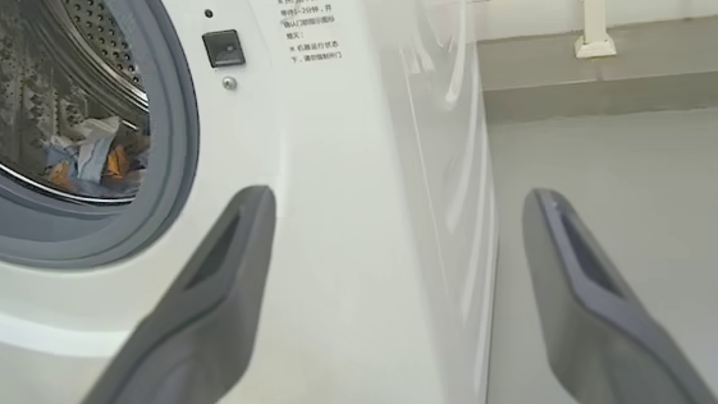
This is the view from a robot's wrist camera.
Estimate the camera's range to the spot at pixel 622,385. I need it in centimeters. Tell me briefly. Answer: Looks like 7.2 centimetres.
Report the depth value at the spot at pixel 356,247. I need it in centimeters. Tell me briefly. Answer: It's roughly 39.9 centimetres from the lens.
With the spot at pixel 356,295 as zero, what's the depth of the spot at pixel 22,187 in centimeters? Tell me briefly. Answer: The spot at pixel 22,187 sits 13.8 centimetres further back.
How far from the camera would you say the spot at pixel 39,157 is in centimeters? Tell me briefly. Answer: 63.1 centimetres.
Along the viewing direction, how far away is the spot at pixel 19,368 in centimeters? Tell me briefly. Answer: Estimated at 56.7 centimetres.
